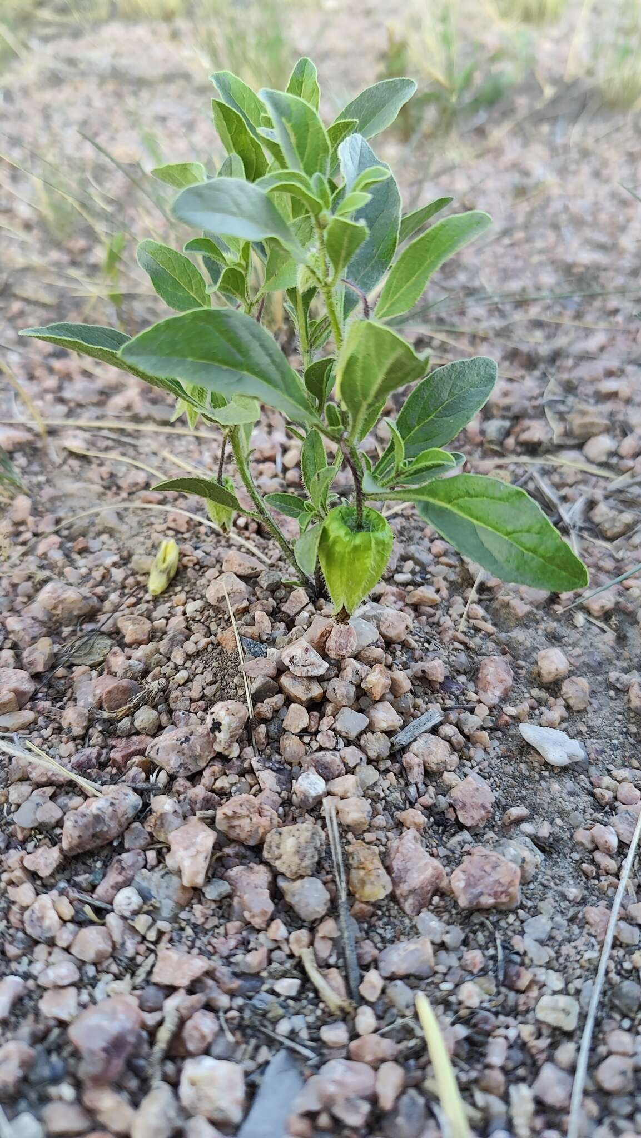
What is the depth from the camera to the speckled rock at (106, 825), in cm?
19.4
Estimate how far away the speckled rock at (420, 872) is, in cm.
18.8
